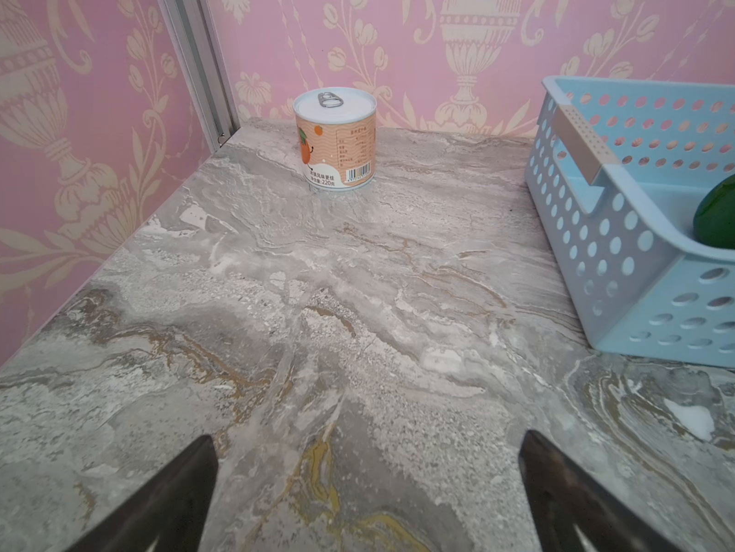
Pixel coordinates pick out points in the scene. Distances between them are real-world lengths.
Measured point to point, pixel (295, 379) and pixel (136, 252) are 6.8 in apart.
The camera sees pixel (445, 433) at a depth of 6.2 in.
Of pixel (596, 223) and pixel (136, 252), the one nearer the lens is pixel (596, 223).
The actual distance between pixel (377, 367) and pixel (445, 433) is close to 1.9 in.
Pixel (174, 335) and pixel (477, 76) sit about 15.6 in from each other.
